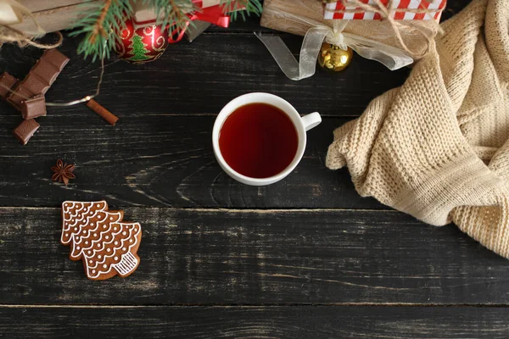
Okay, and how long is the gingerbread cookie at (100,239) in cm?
10 centimetres
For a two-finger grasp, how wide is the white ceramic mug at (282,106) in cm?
9 centimetres
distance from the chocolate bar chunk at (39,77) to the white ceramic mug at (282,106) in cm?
26 centimetres
